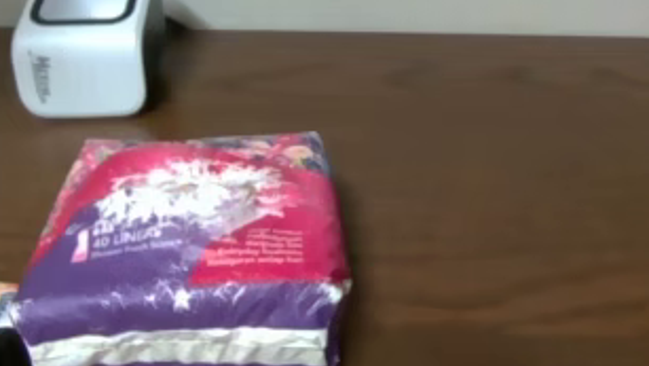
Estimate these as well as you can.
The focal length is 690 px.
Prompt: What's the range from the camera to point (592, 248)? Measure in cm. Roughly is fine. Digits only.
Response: 36

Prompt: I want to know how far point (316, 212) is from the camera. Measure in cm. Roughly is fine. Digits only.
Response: 30

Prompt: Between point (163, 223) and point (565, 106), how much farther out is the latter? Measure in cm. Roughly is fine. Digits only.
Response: 19

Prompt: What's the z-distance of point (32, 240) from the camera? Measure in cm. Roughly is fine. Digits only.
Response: 38

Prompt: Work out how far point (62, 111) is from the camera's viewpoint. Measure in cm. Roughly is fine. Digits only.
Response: 48

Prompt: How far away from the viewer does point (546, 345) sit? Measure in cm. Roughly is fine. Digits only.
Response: 31

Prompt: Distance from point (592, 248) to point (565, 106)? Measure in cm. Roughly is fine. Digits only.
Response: 16

